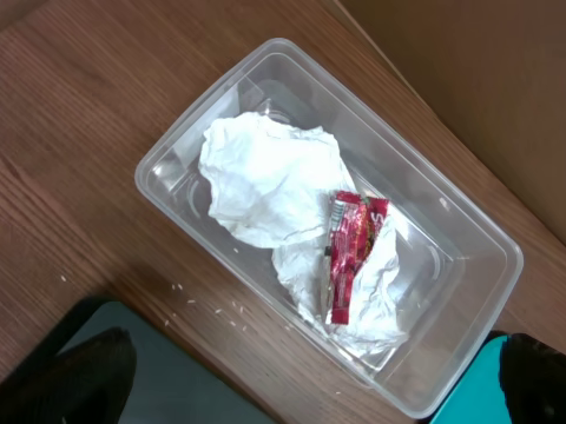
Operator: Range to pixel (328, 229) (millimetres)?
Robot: Estimated at 397 mm.
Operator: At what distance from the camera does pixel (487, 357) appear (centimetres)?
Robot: It's roughly 42.5 cm from the lens.
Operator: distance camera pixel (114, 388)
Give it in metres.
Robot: It's about 0.090 m away.
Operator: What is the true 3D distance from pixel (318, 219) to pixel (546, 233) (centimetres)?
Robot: Straight line: 31.4 cm.
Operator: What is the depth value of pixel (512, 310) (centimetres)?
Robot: Around 44.3 cm.
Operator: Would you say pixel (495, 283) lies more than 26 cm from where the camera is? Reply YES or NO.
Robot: YES
